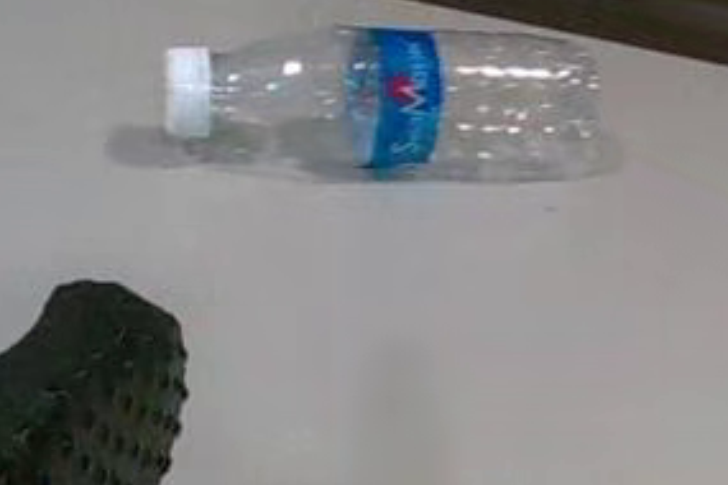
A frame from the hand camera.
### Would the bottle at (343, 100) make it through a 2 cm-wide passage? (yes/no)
no

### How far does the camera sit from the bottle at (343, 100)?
It's roughly 36.1 cm from the lens.

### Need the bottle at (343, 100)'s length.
Roughly 15.7 cm at its longest.

